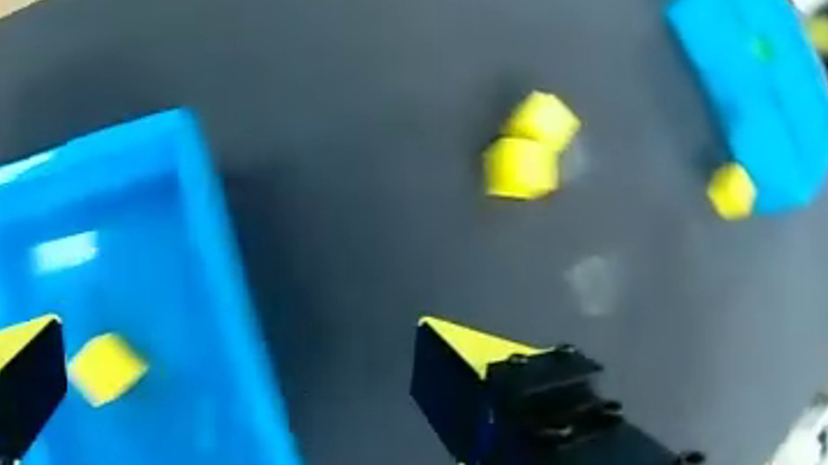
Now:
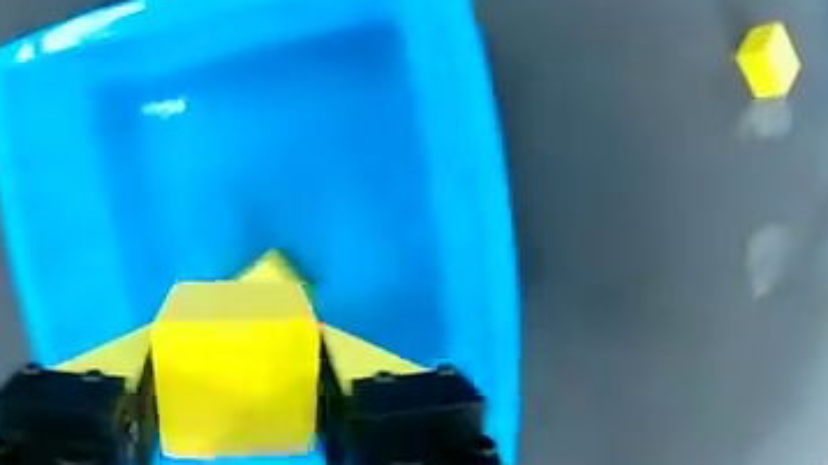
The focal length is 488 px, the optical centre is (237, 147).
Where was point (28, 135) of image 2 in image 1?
out of view
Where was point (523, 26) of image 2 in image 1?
[289, 157]
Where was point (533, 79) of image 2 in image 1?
[299, 195]
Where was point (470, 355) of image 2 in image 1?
[258, 396]
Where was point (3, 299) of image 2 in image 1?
out of view
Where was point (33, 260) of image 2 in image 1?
out of view
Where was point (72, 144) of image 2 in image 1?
out of view
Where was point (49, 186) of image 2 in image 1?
out of view
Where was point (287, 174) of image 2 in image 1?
[122, 283]
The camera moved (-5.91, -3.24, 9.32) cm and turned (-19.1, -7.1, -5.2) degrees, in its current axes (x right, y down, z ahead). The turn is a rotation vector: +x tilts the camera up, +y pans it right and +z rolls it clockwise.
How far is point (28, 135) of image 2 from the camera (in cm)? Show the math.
Match in image 1: out of view, so can't triangulate
Estimated depth ≈ 17.8 cm
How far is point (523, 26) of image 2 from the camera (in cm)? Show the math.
Match in image 1: (289, 157)
Lens distortion: too large to triangulate
Estimated depth ≈ 19.3 cm
